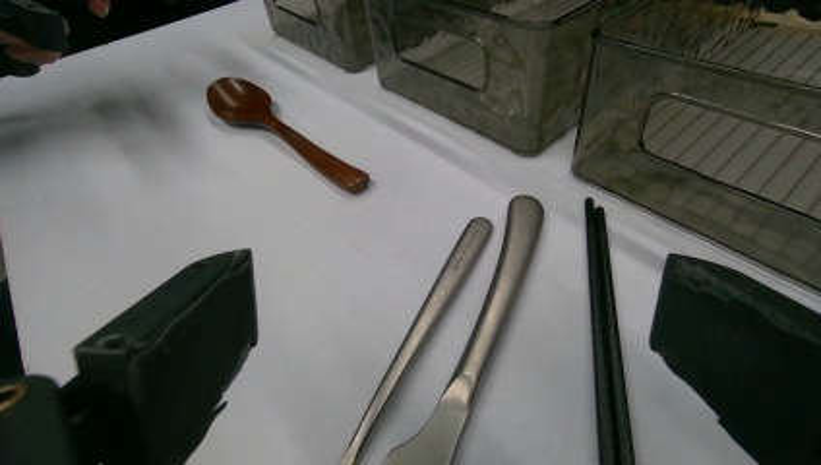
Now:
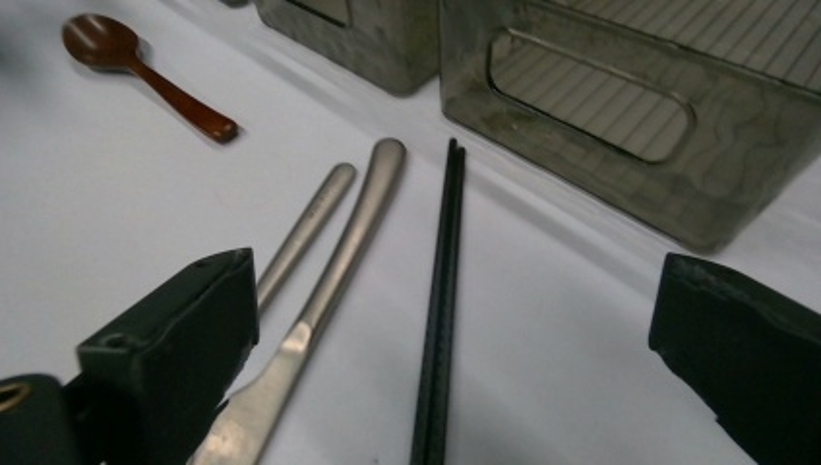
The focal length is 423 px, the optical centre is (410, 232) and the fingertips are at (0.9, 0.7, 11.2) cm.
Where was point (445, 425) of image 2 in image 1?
out of view
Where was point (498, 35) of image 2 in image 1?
[659, 99]
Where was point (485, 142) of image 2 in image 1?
[620, 202]
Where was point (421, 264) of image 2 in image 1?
[576, 323]
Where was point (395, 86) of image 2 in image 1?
[522, 146]
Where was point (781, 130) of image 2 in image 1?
out of view
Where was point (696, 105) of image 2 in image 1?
out of view
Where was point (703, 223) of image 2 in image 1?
out of view
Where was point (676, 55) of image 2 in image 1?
out of view
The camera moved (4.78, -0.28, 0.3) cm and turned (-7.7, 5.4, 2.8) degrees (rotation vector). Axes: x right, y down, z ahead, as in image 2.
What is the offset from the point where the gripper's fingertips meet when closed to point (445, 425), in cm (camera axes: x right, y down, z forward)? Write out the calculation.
Same point in image 1: out of view, so can't triangulate
Depth ≈ 14.0 cm
Right of the camera = (x − centre x) × depth ÷ focal length = (445 − 410) × 14.0 ÷ 423 = 1.2 cm
Down from the camera = (y − centre y) × depth ÷ focal length = (425 − 232) × 14.0 ÷ 423 = 6.4 cm
From the fingertips = (right, down, depth) − fingertips = (1.2, 6.4, 14.0) − (0.9, 0.7, 11.2) = (0.3, 5.7, 2.8) cm
Is that point where the fingertips would close? no
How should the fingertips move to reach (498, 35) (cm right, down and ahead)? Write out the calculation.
Same point in image 1: (659, 99)
Lens distortion: small
Corrected for the turn = (659, 99) rotated by (7.7, -5.4, -2.8) degrees = (612, 30)
Disparity in x = 612 − 498 = 114 px
Pixels from centre = 612 − 410 = 202 px
Depth = (focal length × move right − pixels from centre × move ahead) ÷ disparity = (423 × 4.78 − 202 × 0.3) ÷ 114 = (2021.94 − 60.6) ÷ 114 = 1961.34 ÷ 114 = 17.2 cm
Right of the camera = (x − centre x) × depth ÷ focal length = (498 − 410) × 17.2 ÷ 423 = 3.6 cm
Down from the camera = (y − centre y) × depth ÷ focal length = (35 − 232) × 17.2 ÷ 423 = -8.0 cm
From the fingertips = (right, down, depth) − fingertips = (3.6, -8.0, 17.2) − (0.9, 0.7, 11.2) = (2.7, -8.7, 6.0) cm
Is that point where the fingertips would close? no
